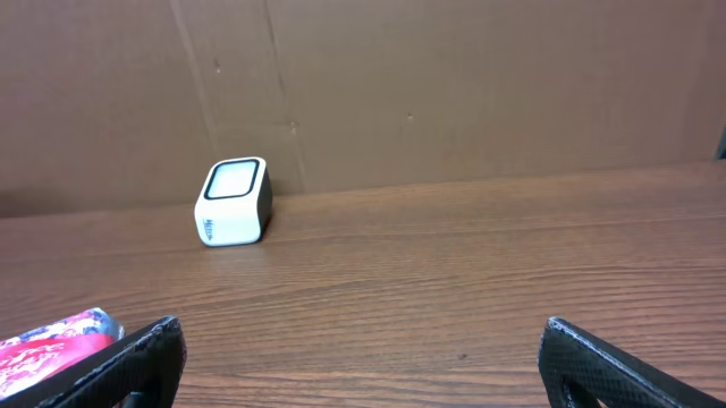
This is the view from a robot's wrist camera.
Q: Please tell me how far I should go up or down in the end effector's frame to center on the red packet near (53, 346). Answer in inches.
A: Down: 6.0 inches
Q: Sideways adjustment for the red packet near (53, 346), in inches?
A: Left: 9.5 inches
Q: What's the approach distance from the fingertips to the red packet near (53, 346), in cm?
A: About 14.1 centimeters
